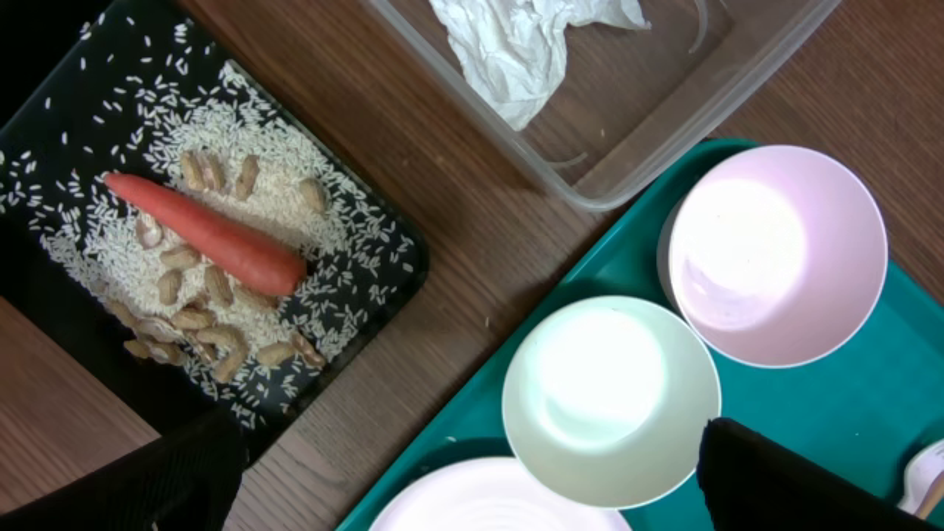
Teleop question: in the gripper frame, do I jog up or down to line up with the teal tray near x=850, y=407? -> Down.
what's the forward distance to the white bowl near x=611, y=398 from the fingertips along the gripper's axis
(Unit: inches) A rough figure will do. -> 6in.
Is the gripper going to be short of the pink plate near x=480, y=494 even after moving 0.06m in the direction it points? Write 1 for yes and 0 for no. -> 1
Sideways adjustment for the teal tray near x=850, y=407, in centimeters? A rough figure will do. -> Right: 24cm.
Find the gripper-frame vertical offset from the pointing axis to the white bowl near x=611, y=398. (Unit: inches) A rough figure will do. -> Down: 5in.
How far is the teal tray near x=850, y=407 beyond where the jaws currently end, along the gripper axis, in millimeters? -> 165mm.
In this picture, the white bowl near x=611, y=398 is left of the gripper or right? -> Right.
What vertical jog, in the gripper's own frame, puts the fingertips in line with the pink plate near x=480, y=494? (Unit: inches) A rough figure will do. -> Down: 8in.
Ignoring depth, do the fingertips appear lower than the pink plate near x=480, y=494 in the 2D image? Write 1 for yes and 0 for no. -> 0.
